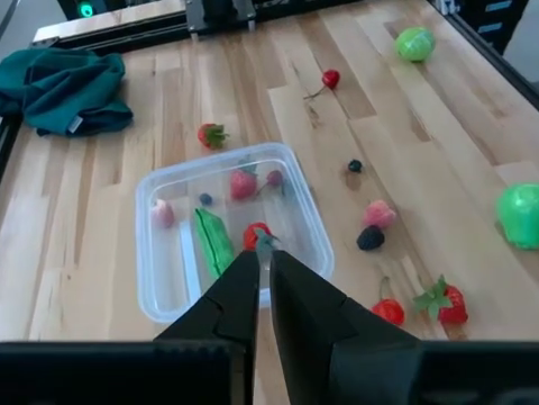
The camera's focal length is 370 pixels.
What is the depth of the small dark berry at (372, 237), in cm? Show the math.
True size ≈ 2.7 cm
Edge pixels: (358, 246), (381, 232)
Size in the image = √((381 - 358)² + (246 - 232)²) = 27 px
Depth = focal length · true size / size in the image = 370 · 2.7 / 27 = 37.0 cm
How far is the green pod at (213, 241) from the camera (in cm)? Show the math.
True size ≈ 3.0 cm
Edge pixels: (201, 245), (227, 237)
Size in the image = √((227 - 201)² + (245 - 237)²) = 27 px
Depth = focal length · true size / size in the image = 370 · 3.0 / 27 = 41.1 cm
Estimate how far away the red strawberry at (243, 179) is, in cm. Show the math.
True size ≈ 4.1 cm
Edge pixels: (243, 167), (243, 198)
Size in the image = 198 - 167 = 31 px
Depth = focal length · true size / size in the image = 370 · 4.1 / 31 = 48.9 cm
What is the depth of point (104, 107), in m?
0.554
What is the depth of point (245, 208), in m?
0.440
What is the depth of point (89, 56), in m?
0.622
